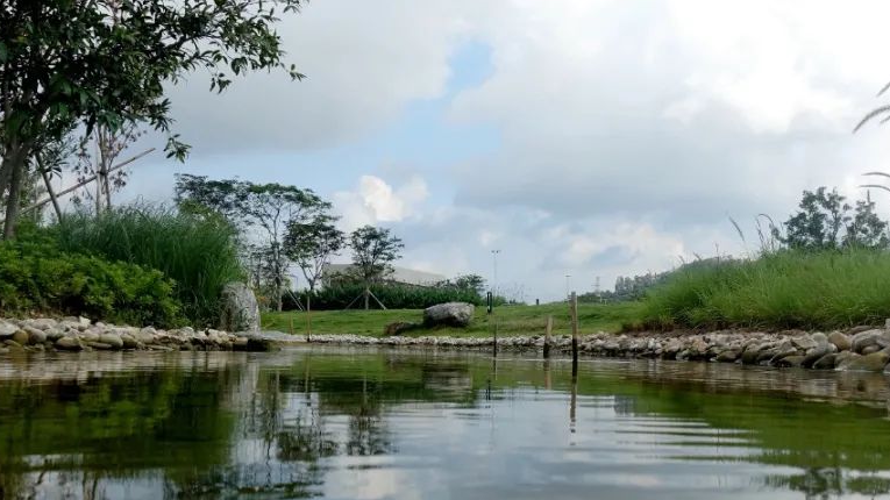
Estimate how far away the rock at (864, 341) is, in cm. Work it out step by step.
Edge pixels: (850, 344), (881, 337)
Actual span ~ 28.5 cm
Span in pixels = sqrt((881 - 850)**2 + (344 - 337)**2) = 32 px
Focal length ~ 730 px
Distance from the camera = focal length * actual span / span in pixels = 730 * 28.5 / 32 = 650.2 cm
